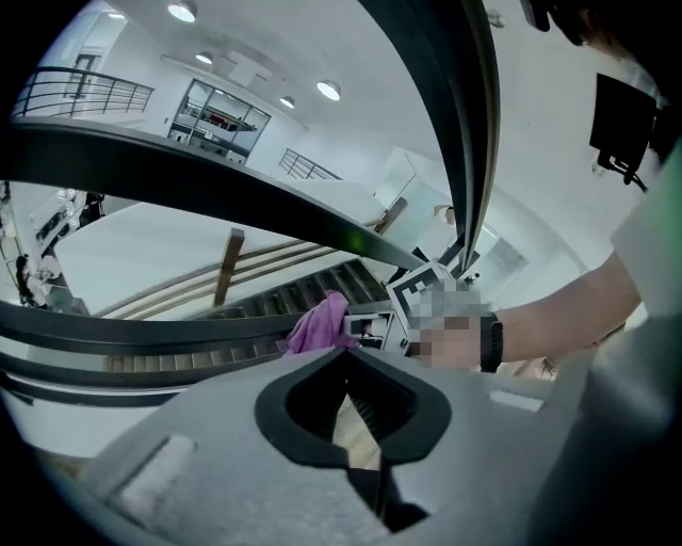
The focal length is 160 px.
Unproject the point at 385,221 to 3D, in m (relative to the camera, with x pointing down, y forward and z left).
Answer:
(-0.741, 2.475, -0.686)

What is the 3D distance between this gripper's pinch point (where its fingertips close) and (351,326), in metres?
0.13

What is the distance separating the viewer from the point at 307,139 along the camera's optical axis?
4.85 m

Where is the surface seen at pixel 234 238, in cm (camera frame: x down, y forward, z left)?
(-27.8, 135.4, 102.0)

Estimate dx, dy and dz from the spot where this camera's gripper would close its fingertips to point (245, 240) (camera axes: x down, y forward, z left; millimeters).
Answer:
(-339, 1431, 1028)

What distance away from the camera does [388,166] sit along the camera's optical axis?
9.521 feet

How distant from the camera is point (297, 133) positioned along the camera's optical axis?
17.176 feet

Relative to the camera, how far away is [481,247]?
9.356 feet

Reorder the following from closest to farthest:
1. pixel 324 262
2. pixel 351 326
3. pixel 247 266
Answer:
pixel 351 326, pixel 247 266, pixel 324 262

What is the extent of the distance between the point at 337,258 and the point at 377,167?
2111mm

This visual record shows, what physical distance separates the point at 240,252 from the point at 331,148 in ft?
13.19

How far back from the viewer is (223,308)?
5.939 feet

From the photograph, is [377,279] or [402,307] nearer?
[402,307]

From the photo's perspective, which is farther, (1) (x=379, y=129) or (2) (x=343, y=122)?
(2) (x=343, y=122)

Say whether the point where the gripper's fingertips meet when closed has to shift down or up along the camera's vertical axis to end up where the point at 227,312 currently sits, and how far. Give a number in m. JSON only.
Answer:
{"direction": "down", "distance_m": 0.543}

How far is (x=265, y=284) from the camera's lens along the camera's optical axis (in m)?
2.03

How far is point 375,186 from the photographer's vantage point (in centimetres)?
307.6

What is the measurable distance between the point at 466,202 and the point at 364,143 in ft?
13.19

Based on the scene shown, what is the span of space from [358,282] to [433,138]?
2560 mm

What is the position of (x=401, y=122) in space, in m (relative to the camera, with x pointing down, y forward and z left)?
(-2.695, 2.274, -1.089)

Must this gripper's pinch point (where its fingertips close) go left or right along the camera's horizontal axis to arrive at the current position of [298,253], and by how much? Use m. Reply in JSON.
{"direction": "left", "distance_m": 0.568}

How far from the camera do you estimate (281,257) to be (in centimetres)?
191.7

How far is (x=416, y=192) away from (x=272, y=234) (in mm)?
3869

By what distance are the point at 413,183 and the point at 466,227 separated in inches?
168.23

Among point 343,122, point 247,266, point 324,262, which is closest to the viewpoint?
point 247,266

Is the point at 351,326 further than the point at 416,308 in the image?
Yes

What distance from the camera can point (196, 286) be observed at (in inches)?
57.66
